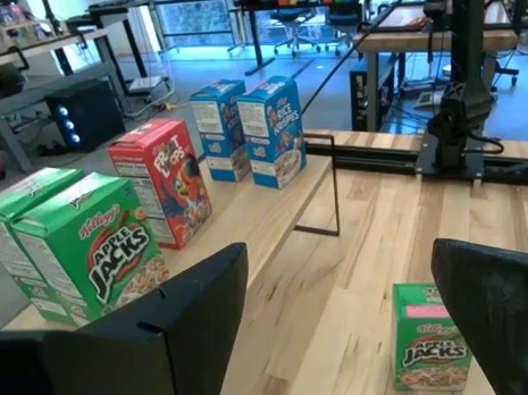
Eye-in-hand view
Q1. sideways move needed to align with the blue box @ (214, 101)?
A1. 12 centimeters to the left.

Q2. Find the left/right offset of the red box @ (153, 152) relative to the tips of the gripper.
A2. 15 centimeters to the left.

Q3. Is the green cereal box @ (85, 234) further left than the gripper is? Return a boolean.
A3. True

Q4. Going 20 centimeters along the direction the fingers point: short of the green cereal box @ (85, 234) still? Return a boolean.
A4. False

Q5. Still short of the red box @ (153, 152) after the jaws advance 10 centimeters straight ahead? Return a boolean.
A5. True

